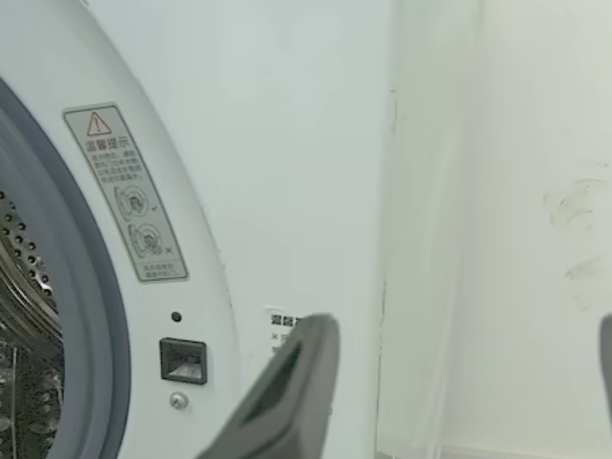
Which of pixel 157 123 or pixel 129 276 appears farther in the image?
pixel 129 276

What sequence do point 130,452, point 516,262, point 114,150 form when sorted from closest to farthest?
point 114,150
point 130,452
point 516,262

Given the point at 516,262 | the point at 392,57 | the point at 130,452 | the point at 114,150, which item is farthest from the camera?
the point at 516,262

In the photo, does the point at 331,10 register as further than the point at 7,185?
No

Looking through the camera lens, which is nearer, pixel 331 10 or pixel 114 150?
pixel 331 10

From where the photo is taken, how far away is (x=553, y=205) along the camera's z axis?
0.871 metres

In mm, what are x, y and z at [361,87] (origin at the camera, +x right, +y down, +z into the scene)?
(22, -55, 268)

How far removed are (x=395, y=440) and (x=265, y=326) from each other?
0.122 meters

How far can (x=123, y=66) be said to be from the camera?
0.991ft

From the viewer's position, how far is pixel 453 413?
98.8 cm

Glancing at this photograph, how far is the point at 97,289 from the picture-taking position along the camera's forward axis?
1.147 ft

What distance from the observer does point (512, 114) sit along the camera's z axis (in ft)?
2.840

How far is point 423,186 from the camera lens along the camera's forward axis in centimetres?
37.6

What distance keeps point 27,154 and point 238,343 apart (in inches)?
5.05

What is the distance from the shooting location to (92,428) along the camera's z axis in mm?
371

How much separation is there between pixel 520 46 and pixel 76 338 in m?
0.683

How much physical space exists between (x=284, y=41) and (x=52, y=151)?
13.1cm

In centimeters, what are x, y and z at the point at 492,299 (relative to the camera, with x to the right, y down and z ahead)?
(26.3, 9.7, 93.0)

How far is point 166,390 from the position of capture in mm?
354

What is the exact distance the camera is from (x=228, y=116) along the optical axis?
28.7 centimetres

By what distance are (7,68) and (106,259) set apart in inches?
3.64

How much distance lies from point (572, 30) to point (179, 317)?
0.684 meters

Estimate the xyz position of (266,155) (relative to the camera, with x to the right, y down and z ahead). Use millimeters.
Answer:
(-15, -29, 286)
